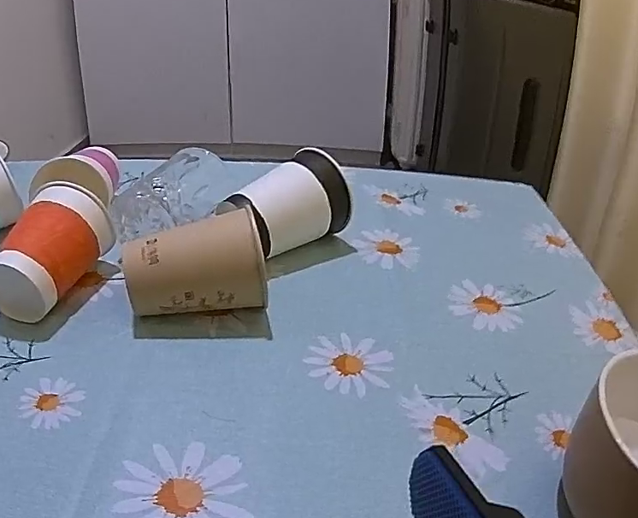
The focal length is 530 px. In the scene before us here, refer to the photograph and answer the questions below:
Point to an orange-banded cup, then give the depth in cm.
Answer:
(50, 259), 31.6 cm

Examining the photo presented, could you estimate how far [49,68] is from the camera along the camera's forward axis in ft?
4.538

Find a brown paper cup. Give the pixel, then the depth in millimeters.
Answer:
(196, 276), 317 millimeters

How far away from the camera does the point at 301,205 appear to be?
39.7 cm

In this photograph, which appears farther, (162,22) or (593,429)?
(162,22)

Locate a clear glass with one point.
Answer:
(166, 199)

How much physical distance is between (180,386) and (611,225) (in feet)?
3.616

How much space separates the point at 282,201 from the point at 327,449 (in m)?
0.194

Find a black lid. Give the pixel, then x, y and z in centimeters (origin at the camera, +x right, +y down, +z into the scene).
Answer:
(333, 187), at (1.2, -5.5, 41.0)

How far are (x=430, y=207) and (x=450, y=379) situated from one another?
243 millimetres

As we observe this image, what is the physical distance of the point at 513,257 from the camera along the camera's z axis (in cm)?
45.2

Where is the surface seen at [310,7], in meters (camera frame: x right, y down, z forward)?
(0.011, -0.770, 1.489)

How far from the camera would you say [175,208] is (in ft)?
1.229

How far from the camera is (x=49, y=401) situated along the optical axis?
26.6 cm

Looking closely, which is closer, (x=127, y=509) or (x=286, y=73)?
(x=127, y=509)

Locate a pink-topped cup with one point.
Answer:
(80, 173)

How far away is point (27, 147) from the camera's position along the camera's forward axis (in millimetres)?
1309

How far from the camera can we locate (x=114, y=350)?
31.0 centimetres

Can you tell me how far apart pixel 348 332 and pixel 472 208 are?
0.841 feet

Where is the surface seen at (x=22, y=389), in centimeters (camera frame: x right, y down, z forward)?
(-17.5, 7.7, 27.0)

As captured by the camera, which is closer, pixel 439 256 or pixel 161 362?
pixel 161 362

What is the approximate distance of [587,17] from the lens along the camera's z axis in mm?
1001
